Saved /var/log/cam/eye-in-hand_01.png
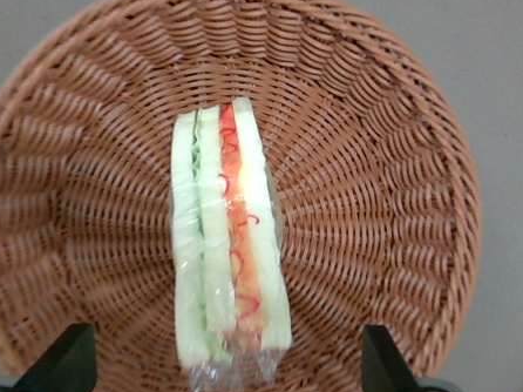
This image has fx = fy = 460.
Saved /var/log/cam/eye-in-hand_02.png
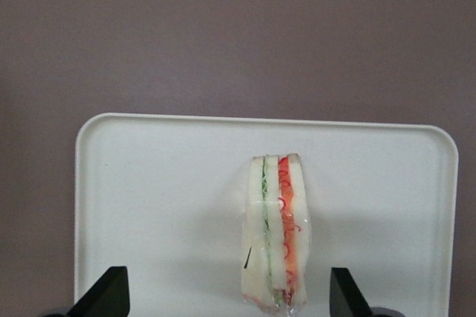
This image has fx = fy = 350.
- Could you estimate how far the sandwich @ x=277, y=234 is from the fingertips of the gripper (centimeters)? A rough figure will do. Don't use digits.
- Fourteen centimetres.
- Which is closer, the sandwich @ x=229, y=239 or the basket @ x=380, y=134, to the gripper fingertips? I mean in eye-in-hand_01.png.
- The sandwich.
